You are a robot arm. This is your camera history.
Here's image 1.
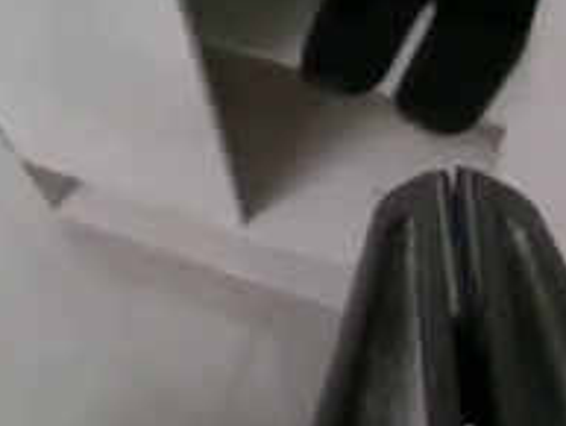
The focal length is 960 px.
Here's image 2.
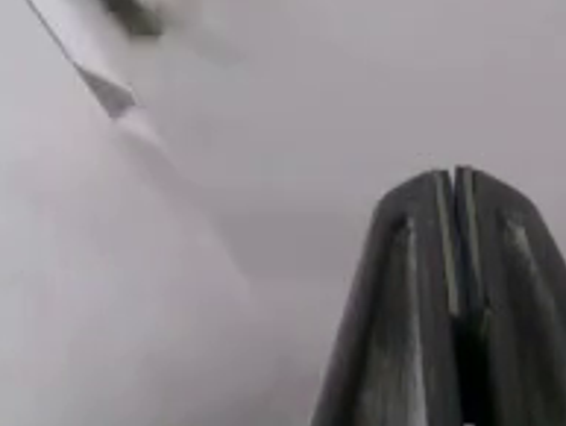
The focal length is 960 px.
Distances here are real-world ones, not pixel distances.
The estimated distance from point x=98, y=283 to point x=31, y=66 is 256 millimetres.
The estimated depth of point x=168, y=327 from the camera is 975 millimetres.
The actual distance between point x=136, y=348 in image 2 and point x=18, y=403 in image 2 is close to 133 millimetres.
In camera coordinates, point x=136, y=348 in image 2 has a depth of 981 millimetres.
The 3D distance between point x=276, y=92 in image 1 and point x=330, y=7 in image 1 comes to 254 millimetres.
